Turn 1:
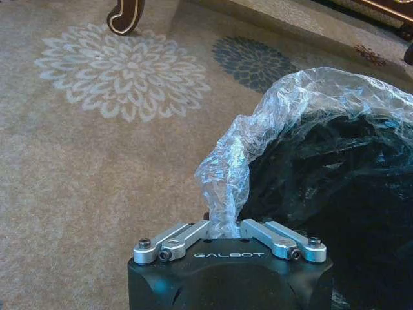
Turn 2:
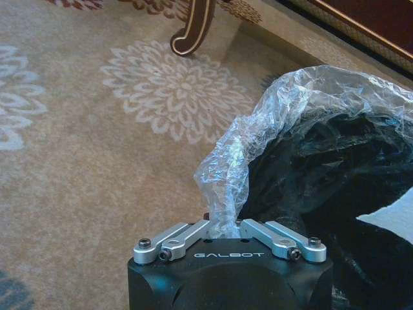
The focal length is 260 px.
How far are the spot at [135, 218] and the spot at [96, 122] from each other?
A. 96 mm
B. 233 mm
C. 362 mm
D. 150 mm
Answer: B
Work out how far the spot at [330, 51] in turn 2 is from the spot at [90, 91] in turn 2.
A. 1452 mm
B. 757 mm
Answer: A
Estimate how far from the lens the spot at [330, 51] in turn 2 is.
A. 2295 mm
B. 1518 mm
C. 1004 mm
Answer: B
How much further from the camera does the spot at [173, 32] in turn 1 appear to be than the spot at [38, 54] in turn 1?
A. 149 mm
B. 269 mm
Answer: B
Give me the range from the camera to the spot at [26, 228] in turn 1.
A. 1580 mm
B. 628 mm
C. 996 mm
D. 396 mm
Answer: D
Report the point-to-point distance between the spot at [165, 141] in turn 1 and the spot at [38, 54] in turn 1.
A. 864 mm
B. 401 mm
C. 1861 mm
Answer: B
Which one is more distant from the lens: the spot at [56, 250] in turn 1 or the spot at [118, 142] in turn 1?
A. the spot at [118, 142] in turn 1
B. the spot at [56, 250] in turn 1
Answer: A
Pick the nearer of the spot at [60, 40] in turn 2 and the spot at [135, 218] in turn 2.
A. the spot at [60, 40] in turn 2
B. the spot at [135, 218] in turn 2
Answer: B
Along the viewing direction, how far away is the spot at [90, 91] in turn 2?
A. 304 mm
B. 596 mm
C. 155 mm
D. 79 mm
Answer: B
